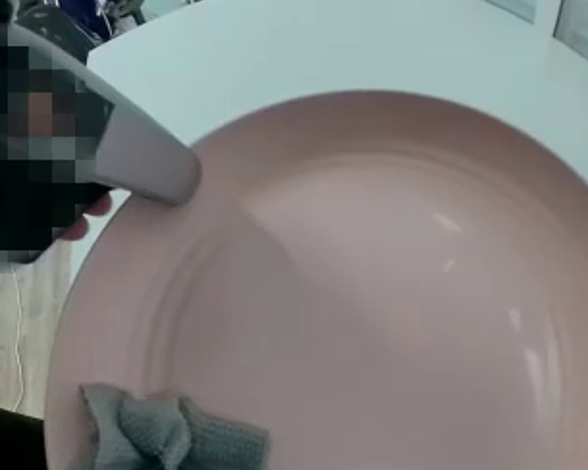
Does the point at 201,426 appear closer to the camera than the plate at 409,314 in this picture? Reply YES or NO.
YES
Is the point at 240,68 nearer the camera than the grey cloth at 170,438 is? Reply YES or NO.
NO
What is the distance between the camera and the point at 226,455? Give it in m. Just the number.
0.091
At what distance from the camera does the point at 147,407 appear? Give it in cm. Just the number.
8.7
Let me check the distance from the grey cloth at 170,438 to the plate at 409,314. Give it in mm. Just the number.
110
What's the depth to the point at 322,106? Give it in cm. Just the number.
15.8
